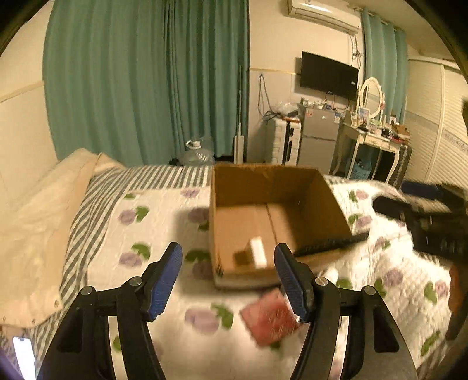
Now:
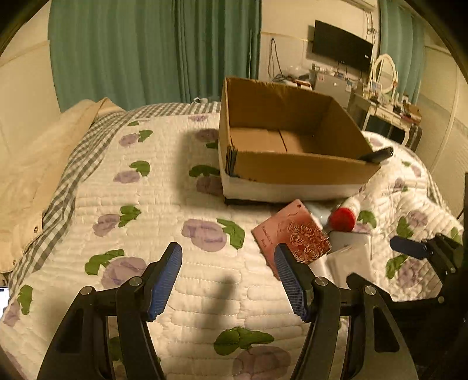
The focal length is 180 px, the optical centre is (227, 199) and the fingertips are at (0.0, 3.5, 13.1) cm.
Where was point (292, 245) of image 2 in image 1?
[270, 325]
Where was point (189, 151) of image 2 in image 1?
[184, 234]
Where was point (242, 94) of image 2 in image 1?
[229, 178]
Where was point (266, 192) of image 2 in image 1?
[250, 284]
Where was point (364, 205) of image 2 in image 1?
[342, 272]
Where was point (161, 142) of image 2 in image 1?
[158, 222]
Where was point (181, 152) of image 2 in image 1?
[176, 235]
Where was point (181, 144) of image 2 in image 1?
[176, 225]
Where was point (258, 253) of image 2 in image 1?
[245, 329]
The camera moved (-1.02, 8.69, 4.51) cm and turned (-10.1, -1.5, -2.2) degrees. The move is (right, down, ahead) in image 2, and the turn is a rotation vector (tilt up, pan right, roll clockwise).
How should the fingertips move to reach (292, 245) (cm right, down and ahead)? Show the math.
In image 1: (270, 325)
Lens distortion: too large to triangulate
Depth by eye ≈ 17.6 cm
Right of the camera ≈ 6.8 cm
Down from the camera ≈ 4.8 cm
Offset = (right, down, depth) - fingertips = (6.8, 4.8, 17.6) - (0.0, 3.5, 13.1) = (6.8, 1.3, 4.5) cm
Between the fingers? no
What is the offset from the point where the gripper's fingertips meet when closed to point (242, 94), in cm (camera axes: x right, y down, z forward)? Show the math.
In image 1: (229, 178)
Lens distortion: too large to triangulate
Depth by eye ≈ 27.1 cm
Right of the camera ≈ 2.6 cm
Down from the camera ≈ -18.2 cm
Offset = (right, down, depth) - fingertips = (2.6, -18.2, 27.1) - (0.0, 3.5, 13.1) = (2.6, -21.7, 14.0) cm
Between the fingers? no
